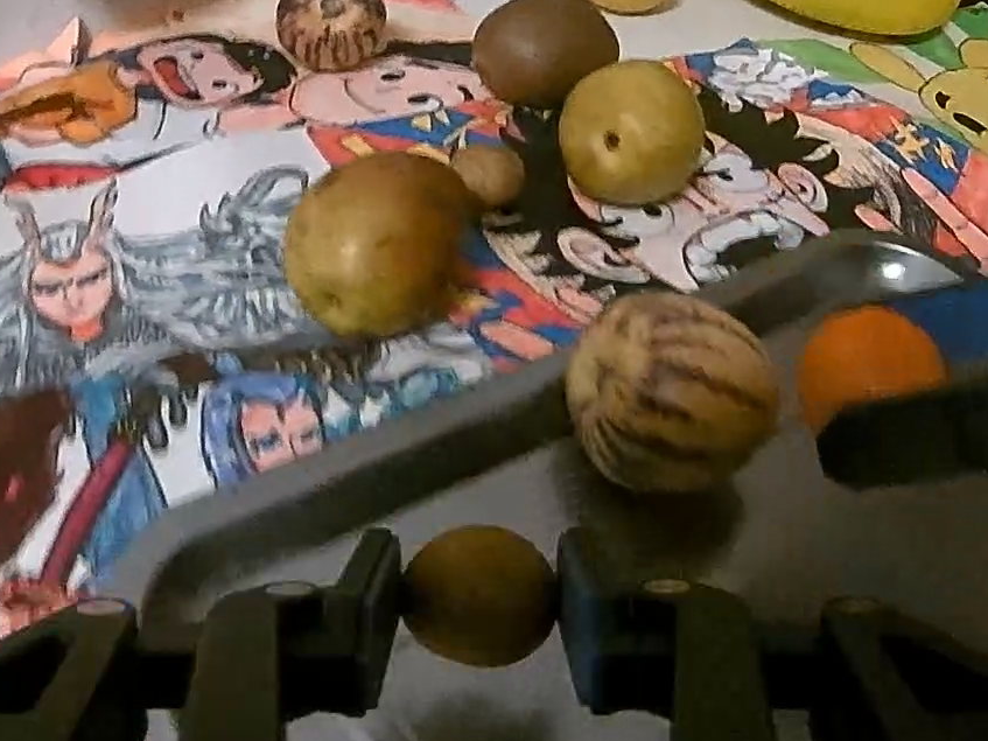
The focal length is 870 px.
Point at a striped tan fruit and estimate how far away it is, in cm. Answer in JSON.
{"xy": [671, 391], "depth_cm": 19.3}
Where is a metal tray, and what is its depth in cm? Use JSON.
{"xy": [351, 480], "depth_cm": 21.2}
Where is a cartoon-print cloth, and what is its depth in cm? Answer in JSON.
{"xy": [1, 280], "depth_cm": 26.3}
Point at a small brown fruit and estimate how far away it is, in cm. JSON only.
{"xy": [478, 593], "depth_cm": 13.9}
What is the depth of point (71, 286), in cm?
26.9
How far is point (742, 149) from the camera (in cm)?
36.7
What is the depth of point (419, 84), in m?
0.398
